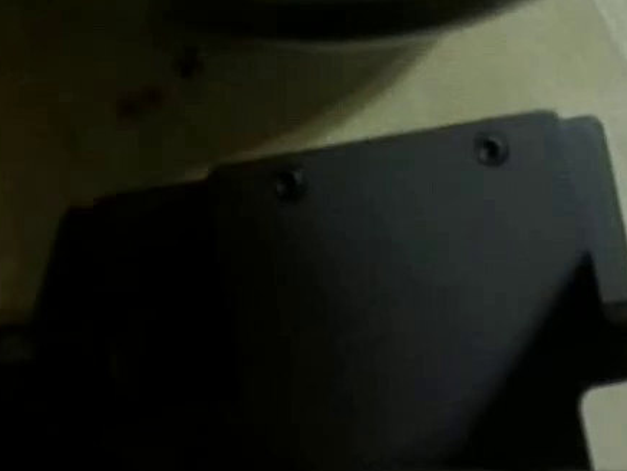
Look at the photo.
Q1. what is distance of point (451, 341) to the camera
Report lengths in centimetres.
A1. 16.9

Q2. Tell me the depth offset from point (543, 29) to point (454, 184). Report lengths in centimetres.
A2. -7.2

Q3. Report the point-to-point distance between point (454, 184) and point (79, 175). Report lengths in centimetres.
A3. 8.8

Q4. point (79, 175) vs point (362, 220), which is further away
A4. point (79, 175)

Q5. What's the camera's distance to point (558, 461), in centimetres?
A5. 17.2

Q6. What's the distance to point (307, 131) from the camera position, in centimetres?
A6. 23.2

